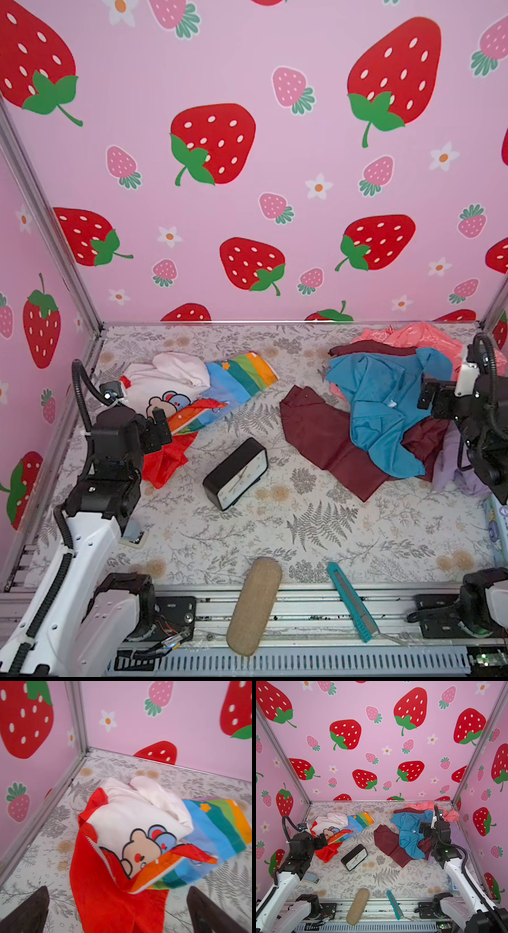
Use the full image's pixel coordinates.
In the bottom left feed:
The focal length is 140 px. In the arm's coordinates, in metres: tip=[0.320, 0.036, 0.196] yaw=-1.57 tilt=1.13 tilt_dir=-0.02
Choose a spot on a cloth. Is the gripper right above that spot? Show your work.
Cloth: at (132, 821)
Where the gripper would land: (116, 914)
Gap right in the picture: about 0.023 m
Gap up in the picture: about 0.106 m
Picture right, in the arm's axes = (cos(yaw), sin(yaw)) = (cos(-1.57), sin(-1.57)) = (0.001, -1.000)
Picture up, in the arm's axes = (-sin(yaw), cos(yaw)) = (1.000, 0.001)
Move = gap right * picture right + gap up * picture up = 0.023 * (0.001, -1.000) + 0.106 * (1.000, 0.001) = (0.106, -0.023) m
Target = tip + move = (0.320, 0.036) + (0.106, -0.023) = (0.426, 0.013) m
Length of the move = sqrt(0.106^2 + (-0.023)^2) = 0.108 m
Lined up (within 0.02 m)? 0.108 >= 0.02, so no
